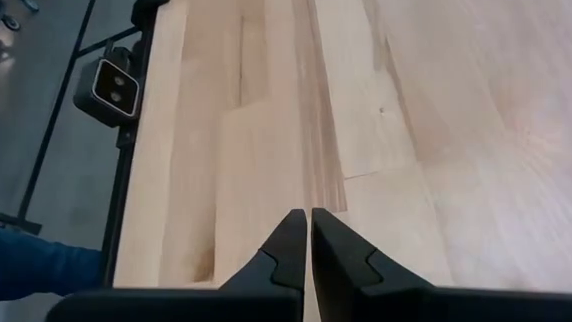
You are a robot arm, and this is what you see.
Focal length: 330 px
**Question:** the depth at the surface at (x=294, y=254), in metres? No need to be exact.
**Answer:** 0.07 m from the camera.

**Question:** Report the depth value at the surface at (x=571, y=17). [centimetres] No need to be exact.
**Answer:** About 20 cm from the camera.

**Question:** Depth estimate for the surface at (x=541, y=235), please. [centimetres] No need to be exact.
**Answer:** Close to 16 cm.

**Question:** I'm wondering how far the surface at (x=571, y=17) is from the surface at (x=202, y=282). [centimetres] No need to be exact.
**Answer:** That's roughly 28 cm.

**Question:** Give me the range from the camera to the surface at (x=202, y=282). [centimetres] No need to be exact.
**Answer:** The camera is 21 cm from the surface at (x=202, y=282).

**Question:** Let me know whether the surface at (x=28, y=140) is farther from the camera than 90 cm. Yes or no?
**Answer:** yes

